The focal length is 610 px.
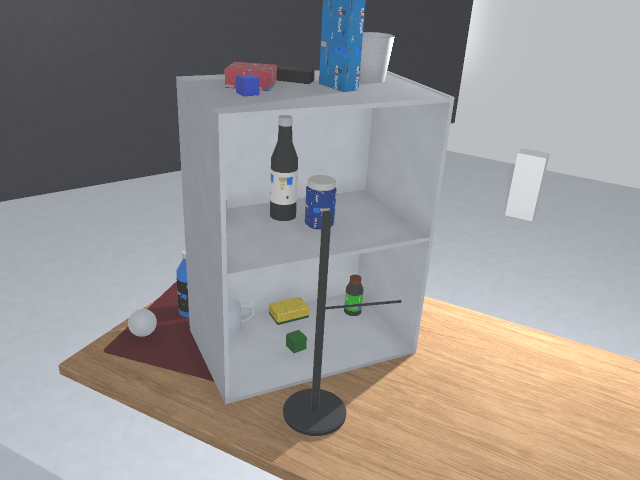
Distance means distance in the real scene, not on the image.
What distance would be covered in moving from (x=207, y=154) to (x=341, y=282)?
0.674 m

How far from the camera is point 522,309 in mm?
3384

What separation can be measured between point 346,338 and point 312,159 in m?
0.447

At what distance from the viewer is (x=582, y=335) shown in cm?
318.6

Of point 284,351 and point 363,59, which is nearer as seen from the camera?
point 363,59

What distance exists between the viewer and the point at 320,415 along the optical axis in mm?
1250

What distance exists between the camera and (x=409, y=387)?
1.363 meters

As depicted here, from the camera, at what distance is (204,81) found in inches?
47.65

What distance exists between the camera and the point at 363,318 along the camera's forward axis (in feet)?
5.192

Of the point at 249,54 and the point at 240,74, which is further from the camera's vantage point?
the point at 249,54

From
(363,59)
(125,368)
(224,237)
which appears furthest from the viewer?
(125,368)

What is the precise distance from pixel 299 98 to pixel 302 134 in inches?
11.39

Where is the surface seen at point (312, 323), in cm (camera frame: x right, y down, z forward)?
(-1.9, 21.3, 155.0)

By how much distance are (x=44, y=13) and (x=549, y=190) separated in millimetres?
4021

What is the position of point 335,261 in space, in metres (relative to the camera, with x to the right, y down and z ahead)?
(0.041, 0.057, 1.622)

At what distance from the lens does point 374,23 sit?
5594mm

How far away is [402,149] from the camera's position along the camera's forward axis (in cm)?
137.8
